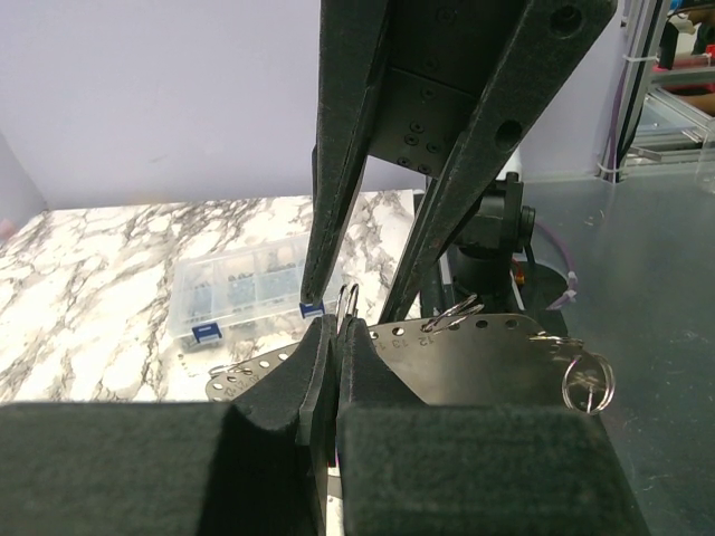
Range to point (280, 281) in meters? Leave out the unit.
0.531

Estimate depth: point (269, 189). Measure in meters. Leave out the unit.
0.809

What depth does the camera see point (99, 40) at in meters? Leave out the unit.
0.666

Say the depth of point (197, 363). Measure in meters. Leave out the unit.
0.486

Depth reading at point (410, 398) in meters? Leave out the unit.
0.080

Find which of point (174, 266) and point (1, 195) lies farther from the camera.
point (1, 195)

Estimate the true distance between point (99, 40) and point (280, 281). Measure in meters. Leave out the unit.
0.497

